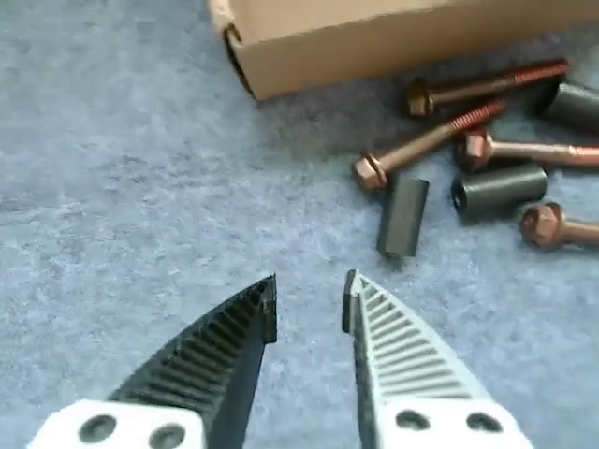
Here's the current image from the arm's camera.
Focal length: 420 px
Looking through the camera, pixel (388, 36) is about 15 cm away.
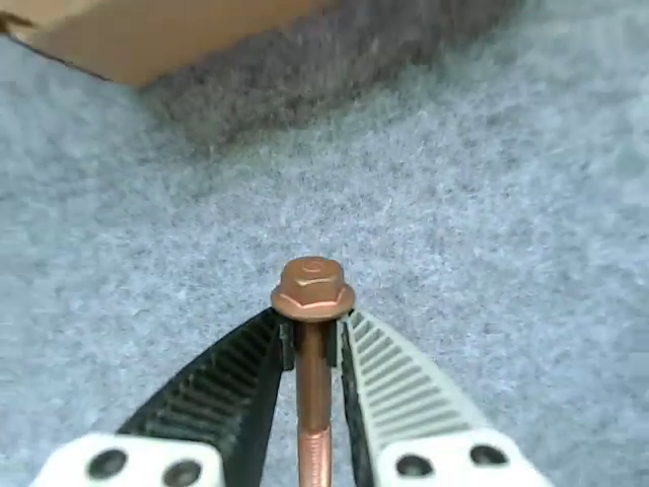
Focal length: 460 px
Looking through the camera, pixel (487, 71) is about 15 cm away.
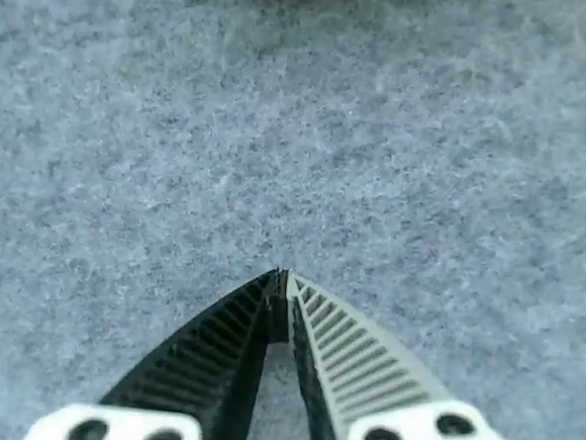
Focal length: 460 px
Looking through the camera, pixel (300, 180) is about 12 cm away.
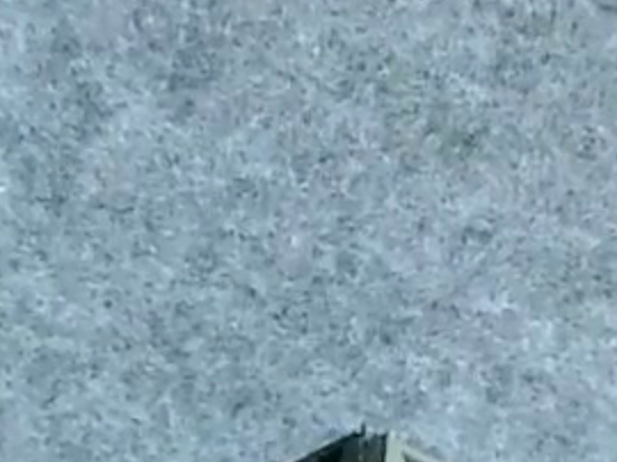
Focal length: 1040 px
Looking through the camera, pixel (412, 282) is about 12 cm away.
